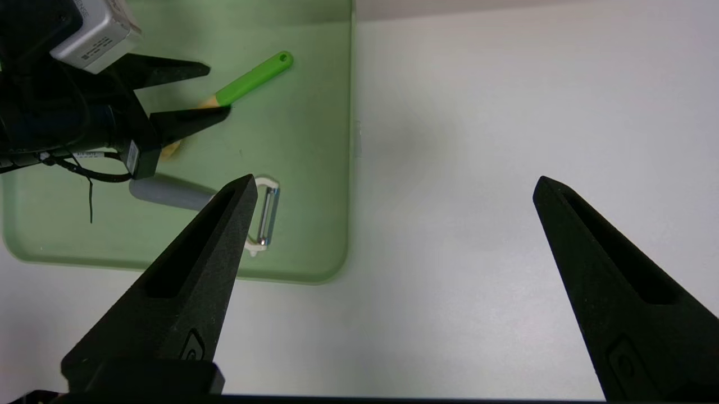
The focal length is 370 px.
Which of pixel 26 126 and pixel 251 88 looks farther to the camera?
pixel 251 88

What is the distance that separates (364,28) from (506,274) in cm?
23.7

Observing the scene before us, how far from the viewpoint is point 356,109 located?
313 mm

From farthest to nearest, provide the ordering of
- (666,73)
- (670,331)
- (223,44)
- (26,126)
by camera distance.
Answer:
(223,44), (666,73), (26,126), (670,331)

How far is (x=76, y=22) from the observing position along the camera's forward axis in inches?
7.88

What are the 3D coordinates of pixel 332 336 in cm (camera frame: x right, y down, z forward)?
(-2.6, 11.7, 32.1)

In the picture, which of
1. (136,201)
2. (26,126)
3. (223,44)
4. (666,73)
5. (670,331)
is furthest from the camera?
(136,201)

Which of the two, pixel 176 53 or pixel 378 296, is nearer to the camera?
pixel 378 296

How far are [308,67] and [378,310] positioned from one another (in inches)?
8.67

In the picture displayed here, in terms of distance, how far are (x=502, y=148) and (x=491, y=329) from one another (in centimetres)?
14.6

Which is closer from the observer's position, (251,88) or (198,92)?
(251,88)

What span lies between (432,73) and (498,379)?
0.255 metres

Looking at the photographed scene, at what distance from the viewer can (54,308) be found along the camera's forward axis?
0.383 m

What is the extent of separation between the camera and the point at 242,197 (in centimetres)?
10.6

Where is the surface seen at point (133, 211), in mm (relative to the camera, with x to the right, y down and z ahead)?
(-227, 7, 360)

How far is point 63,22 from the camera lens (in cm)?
19.9

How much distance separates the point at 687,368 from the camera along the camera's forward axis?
60mm

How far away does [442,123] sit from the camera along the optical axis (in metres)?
0.299

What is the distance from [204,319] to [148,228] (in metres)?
0.328

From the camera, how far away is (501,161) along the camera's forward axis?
0.951ft

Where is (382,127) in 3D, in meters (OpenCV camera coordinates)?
(0.017, -0.065, 0.309)

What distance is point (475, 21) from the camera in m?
0.292

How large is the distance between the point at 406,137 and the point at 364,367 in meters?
0.201
